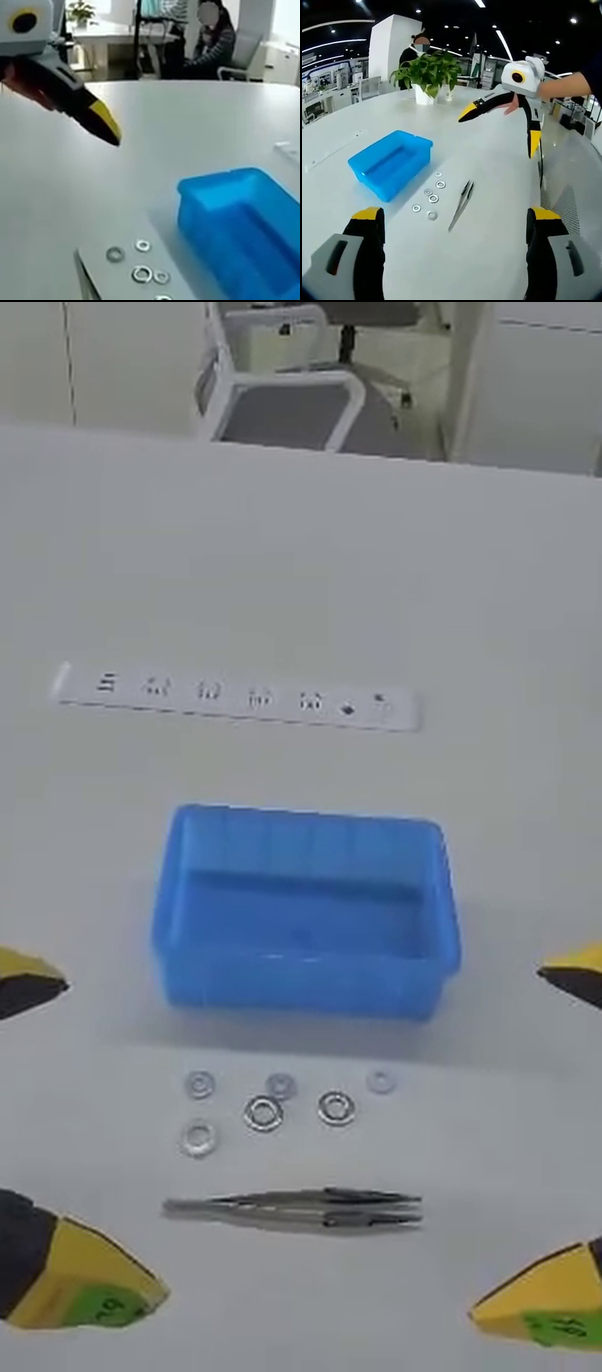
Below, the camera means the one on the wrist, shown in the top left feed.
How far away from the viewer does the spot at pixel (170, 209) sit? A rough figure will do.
34 cm

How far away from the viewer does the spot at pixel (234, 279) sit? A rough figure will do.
23 cm

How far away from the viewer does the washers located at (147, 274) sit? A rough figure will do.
25 cm

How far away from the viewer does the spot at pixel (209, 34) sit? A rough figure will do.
198 cm

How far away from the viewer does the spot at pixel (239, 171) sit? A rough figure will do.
34 cm

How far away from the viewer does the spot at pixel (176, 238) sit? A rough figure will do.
30 cm

